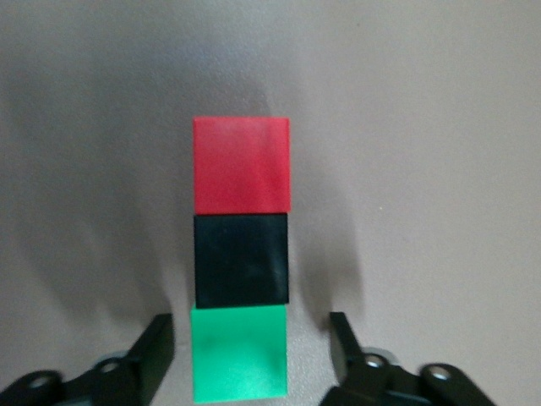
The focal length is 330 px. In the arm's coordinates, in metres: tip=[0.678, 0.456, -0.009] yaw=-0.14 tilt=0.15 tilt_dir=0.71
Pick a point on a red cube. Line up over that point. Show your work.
Red cube: at (243, 165)
Spot straight below the gripper: (251, 323)
Offset right in the image ≈ -0.004 m
Offset up in the image ≈ 0.073 m
Image right, in the arm's axes = (cos(yaw), sin(yaw)) = (cos(-0.14), sin(-0.14)) = (0.990, -0.140)
Image up, in the arm's axes = (-sin(yaw), cos(yaw)) = (0.140, 0.990)
Move = offset right * image right + offset up * image up = -0.004 * (0.990, -0.140) + 0.073 * (0.140, 0.990) = (0.006, 0.073) m
New position = tip + move = (0.678, 0.456) + (0.006, 0.073) = (0.684, 0.529) m
Length of the move = sqrt(0.006^2 + 0.073^2) = 0.073 m
Already lined up (within 0.02 m)? 0.073 >= 0.02, so no
